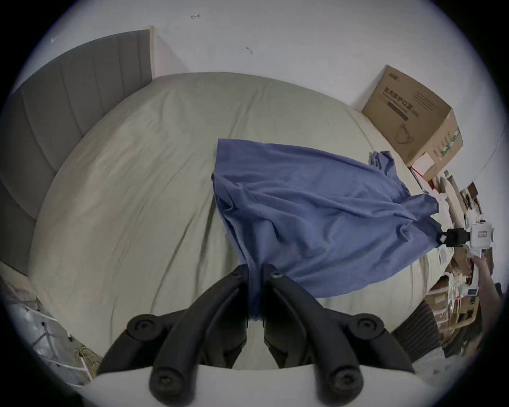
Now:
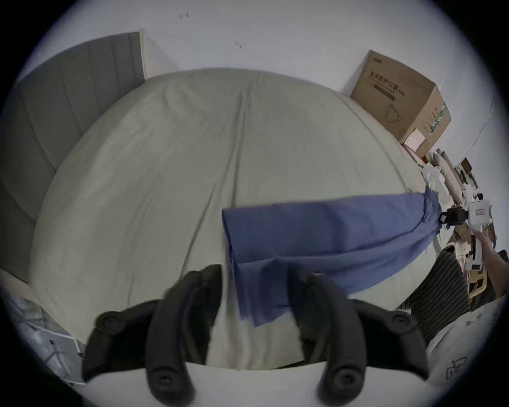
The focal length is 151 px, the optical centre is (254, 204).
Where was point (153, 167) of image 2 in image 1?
[137, 194]
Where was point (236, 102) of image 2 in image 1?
[234, 117]
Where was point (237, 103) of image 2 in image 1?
[235, 119]
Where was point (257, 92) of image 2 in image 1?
[259, 105]
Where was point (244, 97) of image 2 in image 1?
[243, 111]
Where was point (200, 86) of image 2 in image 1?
[202, 94]
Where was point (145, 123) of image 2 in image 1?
[138, 136]
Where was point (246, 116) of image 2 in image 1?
[239, 137]
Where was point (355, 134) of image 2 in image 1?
[359, 159]
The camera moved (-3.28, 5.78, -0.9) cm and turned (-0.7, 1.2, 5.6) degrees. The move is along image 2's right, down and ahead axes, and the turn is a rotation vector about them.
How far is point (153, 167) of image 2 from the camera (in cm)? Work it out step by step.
Same point in image 1: (137, 194)
Lens distortion: too large to triangulate
Depth by eye ≈ 19.9 cm
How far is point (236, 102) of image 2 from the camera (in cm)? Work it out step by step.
Same point in image 1: (234, 117)
Lens distortion: too large to triangulate
Depth by eye ≈ 35.1 cm
